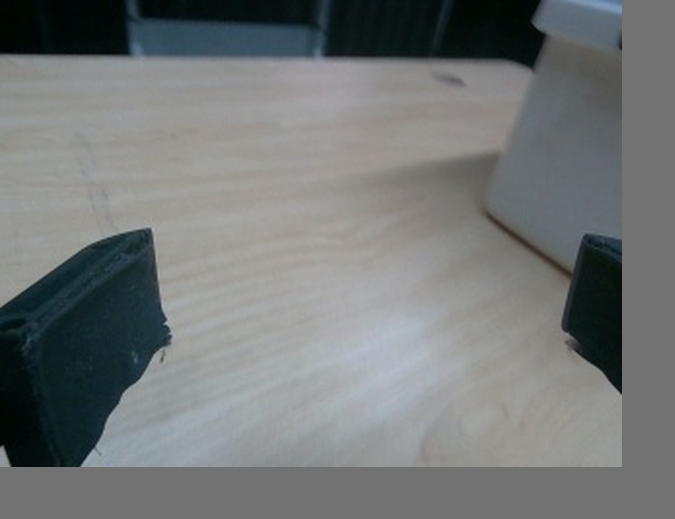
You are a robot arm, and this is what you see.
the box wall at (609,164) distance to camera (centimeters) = 21
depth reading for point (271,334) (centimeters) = 18
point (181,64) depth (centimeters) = 45
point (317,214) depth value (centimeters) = 25
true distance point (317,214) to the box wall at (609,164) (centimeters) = 16
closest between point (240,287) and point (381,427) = point (381,427)
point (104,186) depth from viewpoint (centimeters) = 25
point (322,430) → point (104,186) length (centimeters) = 19
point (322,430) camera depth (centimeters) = 15
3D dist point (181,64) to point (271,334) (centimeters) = 36
